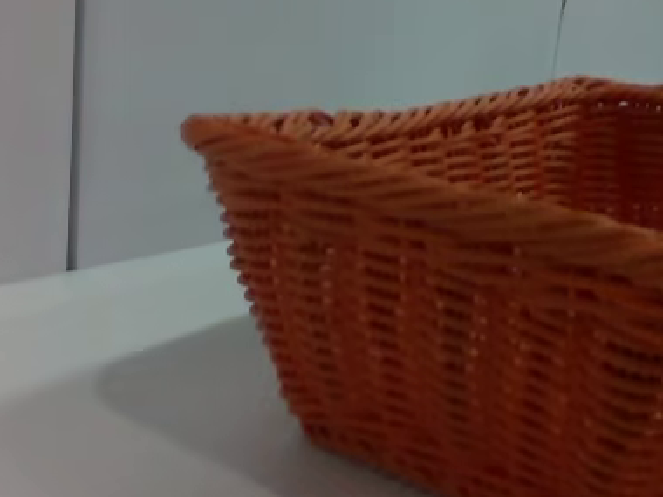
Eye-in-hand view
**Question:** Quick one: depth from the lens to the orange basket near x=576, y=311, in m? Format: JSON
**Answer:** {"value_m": 0.279}

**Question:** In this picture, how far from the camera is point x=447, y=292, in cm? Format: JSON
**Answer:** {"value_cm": 30.4}

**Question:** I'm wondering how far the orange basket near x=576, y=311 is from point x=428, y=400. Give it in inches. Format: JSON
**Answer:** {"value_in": 2.8}

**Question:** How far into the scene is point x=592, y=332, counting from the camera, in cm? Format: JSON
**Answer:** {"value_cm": 27.9}

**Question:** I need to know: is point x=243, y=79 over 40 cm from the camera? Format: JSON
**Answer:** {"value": true}

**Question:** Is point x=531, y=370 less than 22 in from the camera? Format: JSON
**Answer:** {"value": true}

